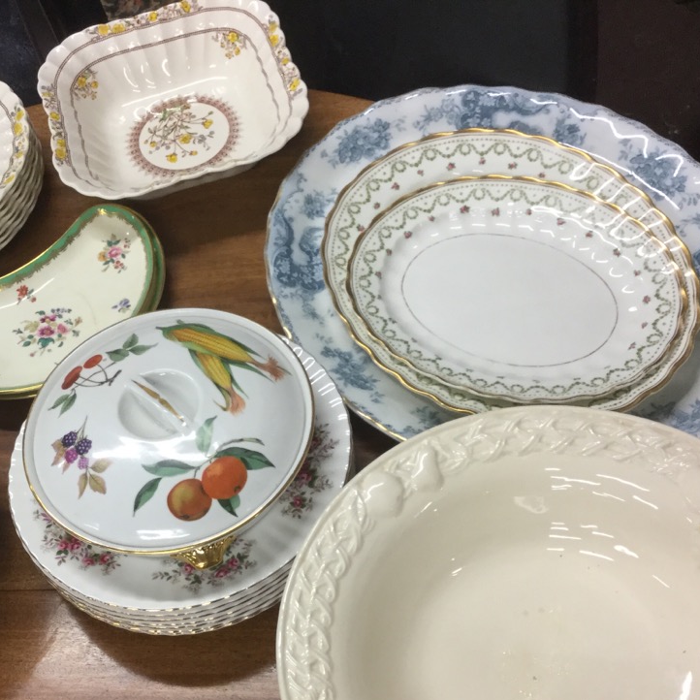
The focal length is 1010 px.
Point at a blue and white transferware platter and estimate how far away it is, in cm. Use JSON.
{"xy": [609, 141], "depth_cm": 88.5}
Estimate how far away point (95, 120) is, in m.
1.016
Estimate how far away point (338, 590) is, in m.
0.651
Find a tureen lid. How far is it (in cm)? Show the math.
Location: (169, 430)
Endpoints: (30, 483), (307, 379)
Span in the image = sqrt((307 - 30)^2 + (483 - 379)^2) = 296 px
Actual span ≈ 21.4 cm
Distance from the camera = focal length * actual span / span in the image = 1010 * 21.4 / 296 = 73.0 cm
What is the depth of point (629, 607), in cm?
68.8
